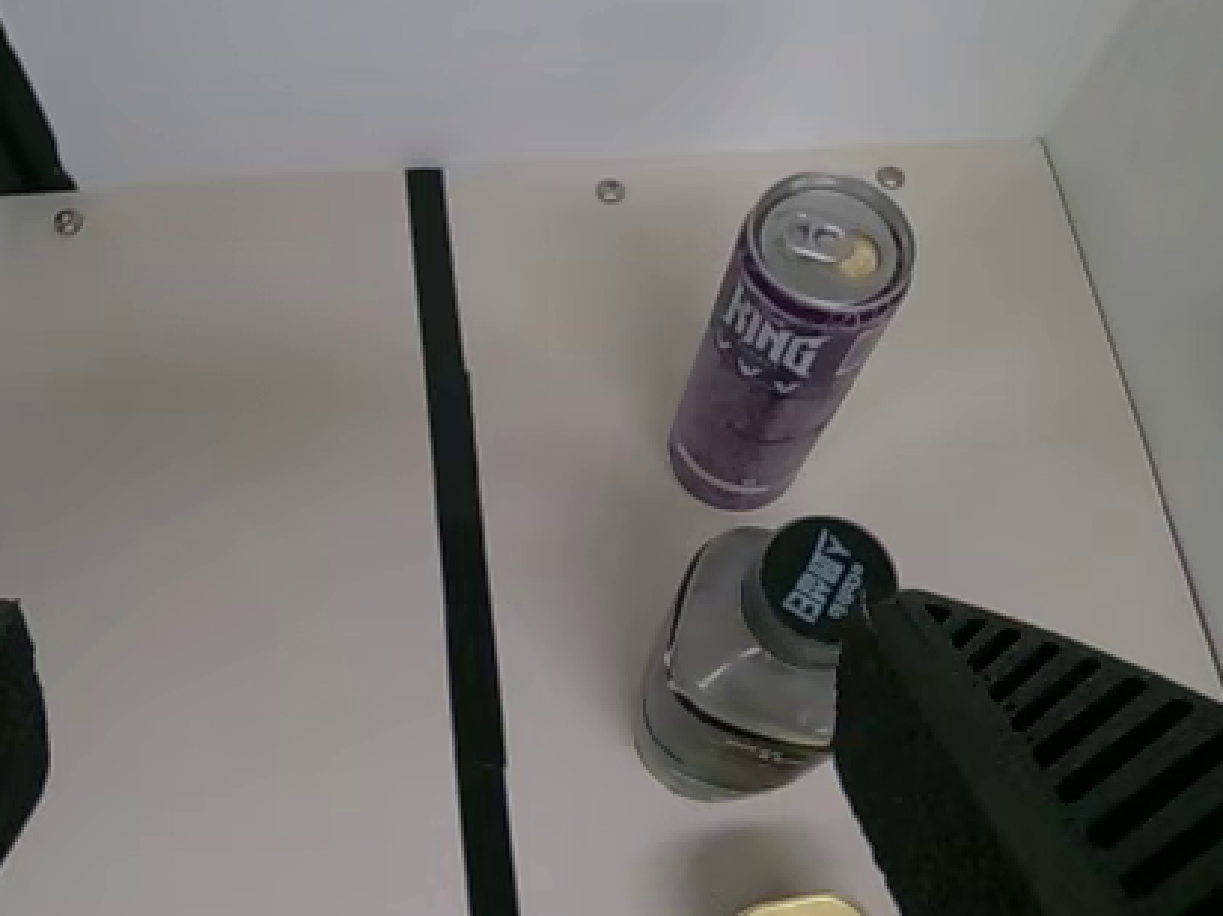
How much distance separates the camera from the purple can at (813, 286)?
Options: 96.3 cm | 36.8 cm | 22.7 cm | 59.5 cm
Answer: 36.8 cm
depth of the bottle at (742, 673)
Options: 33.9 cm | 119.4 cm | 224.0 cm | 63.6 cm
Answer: 33.9 cm
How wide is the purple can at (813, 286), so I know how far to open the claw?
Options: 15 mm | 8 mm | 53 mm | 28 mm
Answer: 53 mm
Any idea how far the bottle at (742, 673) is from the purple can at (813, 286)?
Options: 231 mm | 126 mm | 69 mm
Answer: 126 mm
